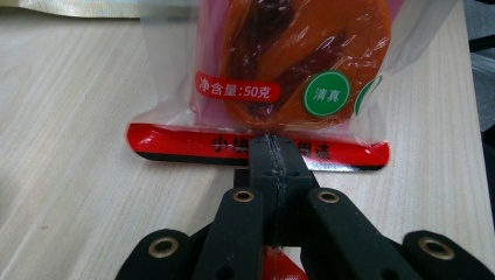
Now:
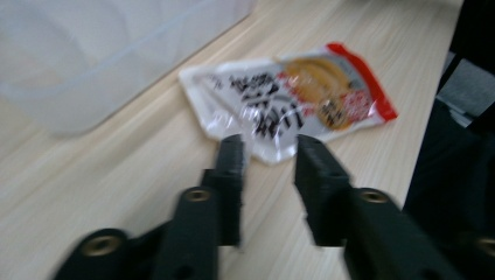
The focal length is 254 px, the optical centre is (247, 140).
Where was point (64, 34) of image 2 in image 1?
out of view
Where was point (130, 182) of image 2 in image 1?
out of view
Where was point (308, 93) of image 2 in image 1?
out of view
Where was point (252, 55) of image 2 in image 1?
out of view
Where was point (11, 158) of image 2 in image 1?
out of view
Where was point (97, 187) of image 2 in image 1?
out of view
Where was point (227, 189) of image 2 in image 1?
on the gripper
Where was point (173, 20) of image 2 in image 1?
out of view
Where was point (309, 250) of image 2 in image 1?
out of view
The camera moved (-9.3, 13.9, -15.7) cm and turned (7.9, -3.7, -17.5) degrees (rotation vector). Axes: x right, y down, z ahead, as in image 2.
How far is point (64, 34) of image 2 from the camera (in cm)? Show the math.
Same point in image 1: out of view, so can't triangulate
Depth: about 12.1 cm
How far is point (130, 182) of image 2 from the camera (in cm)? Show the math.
Same point in image 1: out of view, so can't triangulate
Depth: about 15.1 cm
